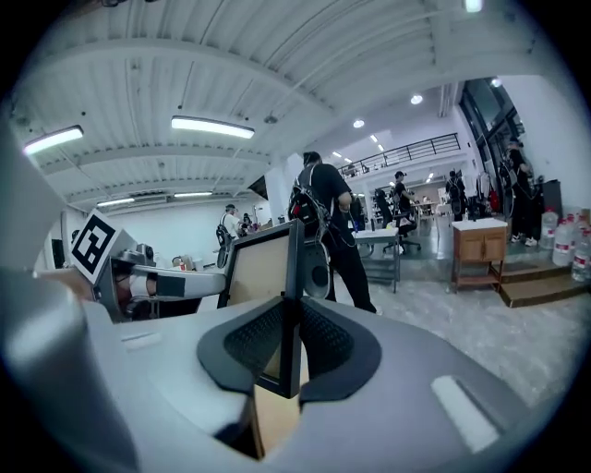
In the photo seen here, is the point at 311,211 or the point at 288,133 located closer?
the point at 311,211

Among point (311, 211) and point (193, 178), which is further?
point (193, 178)

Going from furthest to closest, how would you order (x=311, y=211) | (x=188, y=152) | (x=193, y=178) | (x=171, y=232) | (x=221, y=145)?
(x=171, y=232)
(x=193, y=178)
(x=221, y=145)
(x=188, y=152)
(x=311, y=211)

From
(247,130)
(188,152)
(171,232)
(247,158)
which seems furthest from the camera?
(171,232)

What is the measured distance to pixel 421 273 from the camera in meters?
1.560

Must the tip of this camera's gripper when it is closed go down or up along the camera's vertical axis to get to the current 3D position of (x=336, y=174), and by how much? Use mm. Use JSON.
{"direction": "up", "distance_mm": 508}

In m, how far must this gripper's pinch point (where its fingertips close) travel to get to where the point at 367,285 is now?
1.288

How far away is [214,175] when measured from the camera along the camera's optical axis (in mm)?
3806

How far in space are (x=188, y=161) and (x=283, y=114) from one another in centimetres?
245.3

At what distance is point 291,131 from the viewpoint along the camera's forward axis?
2.474 metres

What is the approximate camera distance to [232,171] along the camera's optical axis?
3868 millimetres

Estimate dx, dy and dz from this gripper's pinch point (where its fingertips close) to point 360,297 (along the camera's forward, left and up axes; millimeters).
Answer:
(1010, -590, -519)

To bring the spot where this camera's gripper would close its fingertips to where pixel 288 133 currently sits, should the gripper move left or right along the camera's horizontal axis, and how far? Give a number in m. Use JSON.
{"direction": "left", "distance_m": 0.129}

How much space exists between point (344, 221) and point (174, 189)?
533.0cm

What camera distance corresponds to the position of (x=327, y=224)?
0.975 m

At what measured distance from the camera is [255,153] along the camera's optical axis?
10.191 ft

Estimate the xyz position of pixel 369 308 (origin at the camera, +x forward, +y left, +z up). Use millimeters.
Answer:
(1148, -713, -719)

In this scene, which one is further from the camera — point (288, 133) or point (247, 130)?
point (288, 133)

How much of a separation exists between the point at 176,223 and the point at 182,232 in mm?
417

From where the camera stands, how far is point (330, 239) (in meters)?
1.034

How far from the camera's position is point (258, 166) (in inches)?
150.78

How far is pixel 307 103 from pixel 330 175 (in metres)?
1.507

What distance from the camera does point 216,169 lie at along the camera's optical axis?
11.372ft

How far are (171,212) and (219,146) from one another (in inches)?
147.46

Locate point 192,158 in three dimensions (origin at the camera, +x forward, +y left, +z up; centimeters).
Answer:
(257.4, 237.0, 172.2)

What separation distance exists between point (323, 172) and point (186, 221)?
574.8 centimetres

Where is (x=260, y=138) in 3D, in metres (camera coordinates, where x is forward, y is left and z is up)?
(2.523, 0.708, 1.961)
